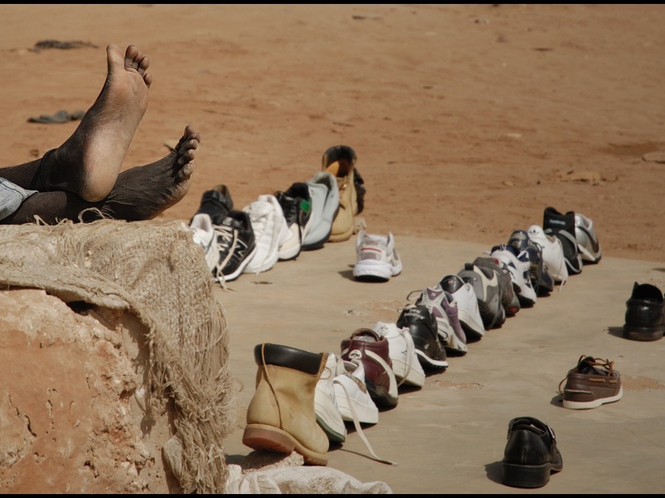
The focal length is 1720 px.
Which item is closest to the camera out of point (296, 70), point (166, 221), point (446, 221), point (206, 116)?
point (166, 221)

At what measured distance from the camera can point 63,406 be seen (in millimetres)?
4201

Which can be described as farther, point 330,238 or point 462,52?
point 462,52

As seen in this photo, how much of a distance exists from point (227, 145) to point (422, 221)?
4.78 meters

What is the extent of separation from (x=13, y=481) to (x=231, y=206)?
6.41m

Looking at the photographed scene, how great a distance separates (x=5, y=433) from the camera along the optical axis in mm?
4005

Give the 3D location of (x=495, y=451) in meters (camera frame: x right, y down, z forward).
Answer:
(0.54, 0.67, 5.66)

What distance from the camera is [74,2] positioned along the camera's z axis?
122 feet

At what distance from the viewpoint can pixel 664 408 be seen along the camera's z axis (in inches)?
258

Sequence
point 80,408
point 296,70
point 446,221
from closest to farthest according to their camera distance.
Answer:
point 80,408 → point 446,221 → point 296,70

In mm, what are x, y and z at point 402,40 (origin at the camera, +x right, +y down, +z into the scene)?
(1266, -3797, 31208)

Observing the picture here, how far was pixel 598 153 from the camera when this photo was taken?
1889 cm

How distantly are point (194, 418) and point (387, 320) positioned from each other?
3672 mm

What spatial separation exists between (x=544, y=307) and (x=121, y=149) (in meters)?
4.23

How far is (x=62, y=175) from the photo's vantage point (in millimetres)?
5602

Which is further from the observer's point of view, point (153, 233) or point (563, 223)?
point (563, 223)

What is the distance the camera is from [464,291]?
7.83 metres

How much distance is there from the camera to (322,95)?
902 inches

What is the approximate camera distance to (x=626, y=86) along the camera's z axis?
26.6 meters

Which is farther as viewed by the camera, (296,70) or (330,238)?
(296,70)

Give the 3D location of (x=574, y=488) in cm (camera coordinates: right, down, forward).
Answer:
(73, 72, 514)

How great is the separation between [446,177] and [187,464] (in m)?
12.0

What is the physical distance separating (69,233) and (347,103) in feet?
58.0
